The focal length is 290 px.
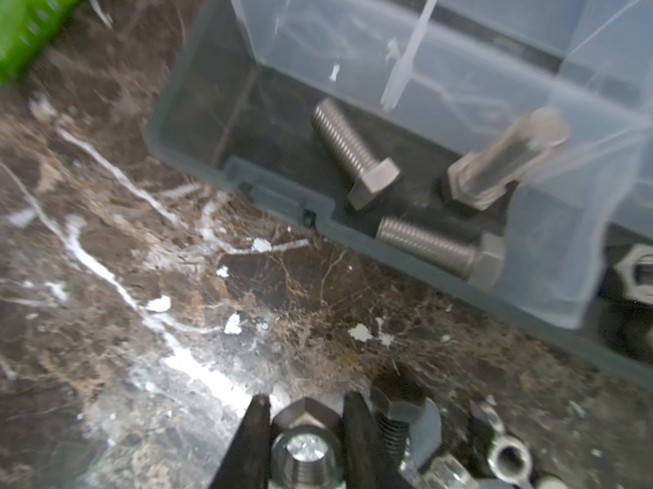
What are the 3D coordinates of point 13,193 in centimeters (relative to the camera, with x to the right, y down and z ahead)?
(-16.7, -2.5, 14.4)

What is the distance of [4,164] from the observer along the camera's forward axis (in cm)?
14.5

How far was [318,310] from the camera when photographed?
0.472 ft

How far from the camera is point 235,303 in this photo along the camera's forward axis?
0.143m

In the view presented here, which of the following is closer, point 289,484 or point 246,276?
point 289,484

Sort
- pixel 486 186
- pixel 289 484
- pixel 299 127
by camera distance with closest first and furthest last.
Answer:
pixel 289 484, pixel 486 186, pixel 299 127

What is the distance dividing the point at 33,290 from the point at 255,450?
15.5 cm

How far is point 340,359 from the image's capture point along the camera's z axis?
14.2cm

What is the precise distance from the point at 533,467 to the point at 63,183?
26.8 centimetres

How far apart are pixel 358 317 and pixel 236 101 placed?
0.387ft

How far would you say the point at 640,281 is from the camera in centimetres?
13.8

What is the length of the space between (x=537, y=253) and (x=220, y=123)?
0.143 m

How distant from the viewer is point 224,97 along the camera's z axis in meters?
0.133

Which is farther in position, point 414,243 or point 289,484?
point 414,243

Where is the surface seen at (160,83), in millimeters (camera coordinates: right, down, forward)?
(-89, -81, 150)

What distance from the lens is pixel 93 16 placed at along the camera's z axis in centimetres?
15.1

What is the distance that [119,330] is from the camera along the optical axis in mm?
141

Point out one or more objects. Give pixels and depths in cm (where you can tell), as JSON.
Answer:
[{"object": "organizer box", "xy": [342, 222]}, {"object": "silver nut", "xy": [308, 454]}, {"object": "translucent divider", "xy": [556, 267], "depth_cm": 10.1}, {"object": "tabletop", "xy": [75, 302], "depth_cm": 14.1}, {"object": "dark screw", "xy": [401, 417], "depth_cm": 12.2}]
